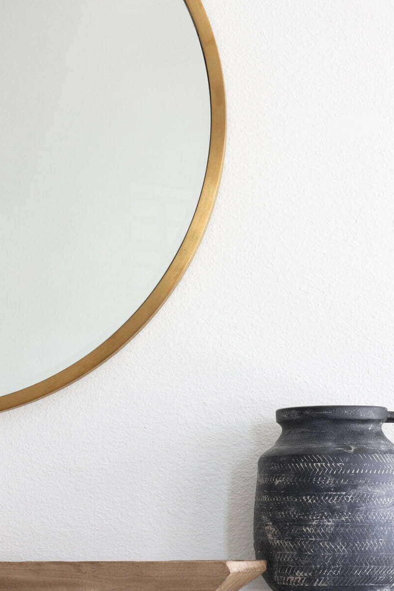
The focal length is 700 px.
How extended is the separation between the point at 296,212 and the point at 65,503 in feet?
1.90

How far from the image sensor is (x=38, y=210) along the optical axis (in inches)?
43.7

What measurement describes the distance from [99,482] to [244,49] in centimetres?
74

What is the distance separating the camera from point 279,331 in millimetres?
1092

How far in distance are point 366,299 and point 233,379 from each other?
9.6 inches

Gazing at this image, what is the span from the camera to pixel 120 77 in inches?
45.0

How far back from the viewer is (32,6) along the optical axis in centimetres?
116

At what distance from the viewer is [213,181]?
1.11m

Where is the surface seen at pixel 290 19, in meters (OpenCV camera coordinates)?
(0.16, -0.46, 1.17)

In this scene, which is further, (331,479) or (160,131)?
(160,131)

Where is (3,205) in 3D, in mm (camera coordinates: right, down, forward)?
(-310, -144, 1111)

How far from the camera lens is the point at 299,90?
1.16 meters

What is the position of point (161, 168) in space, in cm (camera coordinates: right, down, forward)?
(-6, -20, 112)

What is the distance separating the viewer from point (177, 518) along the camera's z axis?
104cm

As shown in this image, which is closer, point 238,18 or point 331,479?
point 331,479

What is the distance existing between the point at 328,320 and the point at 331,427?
0.73 ft

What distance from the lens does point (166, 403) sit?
42.2 inches

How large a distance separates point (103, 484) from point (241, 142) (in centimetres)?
58

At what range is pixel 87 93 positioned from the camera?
114 cm

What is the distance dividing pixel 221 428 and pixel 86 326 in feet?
0.86
